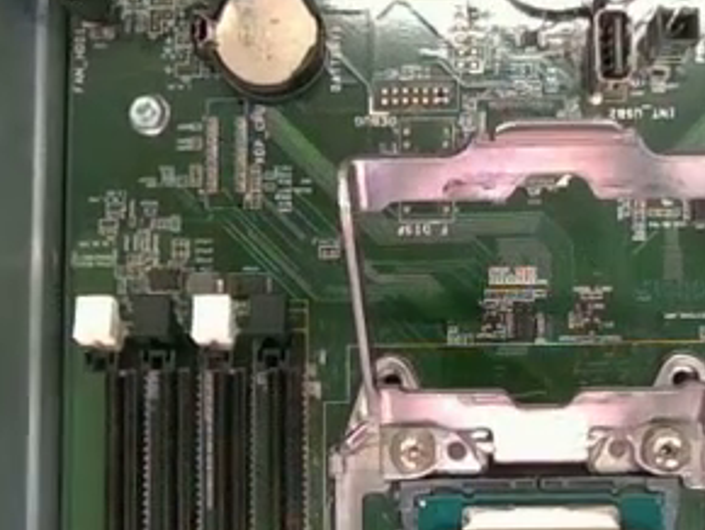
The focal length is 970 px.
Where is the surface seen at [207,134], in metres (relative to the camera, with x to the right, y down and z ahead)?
(-0.027, -0.025, 0.191)

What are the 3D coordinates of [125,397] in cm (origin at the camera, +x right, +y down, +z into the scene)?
(-4.2, 2.5, 18.6)

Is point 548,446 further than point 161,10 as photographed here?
No

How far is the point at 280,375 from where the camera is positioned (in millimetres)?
183

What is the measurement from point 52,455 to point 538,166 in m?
0.106

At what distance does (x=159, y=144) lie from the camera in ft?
0.631

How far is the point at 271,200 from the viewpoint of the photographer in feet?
0.619

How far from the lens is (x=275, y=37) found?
0.185 m

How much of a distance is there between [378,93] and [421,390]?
57mm

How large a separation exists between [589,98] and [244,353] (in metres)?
0.081

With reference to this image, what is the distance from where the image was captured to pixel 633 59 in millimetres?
181

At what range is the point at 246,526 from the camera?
7.18 inches

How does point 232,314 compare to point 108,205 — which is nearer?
point 232,314

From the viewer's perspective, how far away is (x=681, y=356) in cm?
17.6

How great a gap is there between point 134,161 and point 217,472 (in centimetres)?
6.2

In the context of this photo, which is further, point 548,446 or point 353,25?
point 353,25

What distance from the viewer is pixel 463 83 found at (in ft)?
0.608

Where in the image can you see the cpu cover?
(550, 168)
